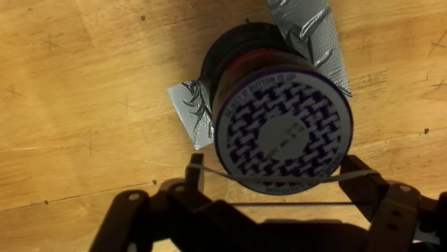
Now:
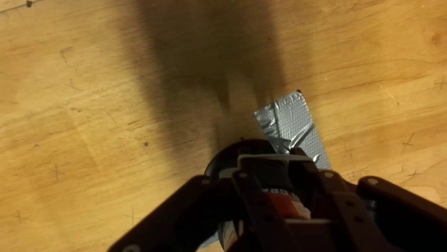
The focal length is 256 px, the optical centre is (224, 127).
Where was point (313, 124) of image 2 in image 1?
[329, 9]
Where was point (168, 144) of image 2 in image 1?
[166, 20]
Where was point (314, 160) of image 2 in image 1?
[326, 55]
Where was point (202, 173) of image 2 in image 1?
[201, 60]
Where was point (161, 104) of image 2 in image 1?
out of view
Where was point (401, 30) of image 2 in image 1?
out of view
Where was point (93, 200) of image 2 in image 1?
[86, 81]
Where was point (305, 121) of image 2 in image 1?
[320, 5]
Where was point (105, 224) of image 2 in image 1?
[98, 110]
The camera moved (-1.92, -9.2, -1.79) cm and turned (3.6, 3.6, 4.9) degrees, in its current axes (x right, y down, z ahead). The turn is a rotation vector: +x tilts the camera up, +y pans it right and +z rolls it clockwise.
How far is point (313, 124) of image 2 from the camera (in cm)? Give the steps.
Match in image 1: (329, 9)
Lens distortion: small
With the camera's turn undone = (329, 9) rotated by (-3.6, -3.6, -4.9) degrees = (299, 23)
Disparity in y = 23 − 124 = -101 px
Pixels from centre = 23 − 127 = -104 px
Depth = (focal length × move down − pixels from centre × move ahead) / disparity = (256 × (-9.2) − (-104) × (-1.79)) / (-101) = (-2355.2 − 186.16) / (-101) = -2541.36 / (-101) = 25.2 cm
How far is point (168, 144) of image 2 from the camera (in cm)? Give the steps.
Match in image 1: (166, 20)
Lens distortion: small
With the camera's turn undone = (166, 20) rotated by (-3.6, -3.6, -4.9) degrees = (142, 43)
Disparity in y = 43 − 144 = -101 px
Pixels from centre = 43 − 127 = -84 px
Depth = (focal length × move down − pixels from centre × move ahead) / disparity = (256 × (-9.2) − (-84) × (-1.79)) / (-101) = (-2355.2 − 150.36) / (-101) = -2505.56 / (-101) = 24.8 cm
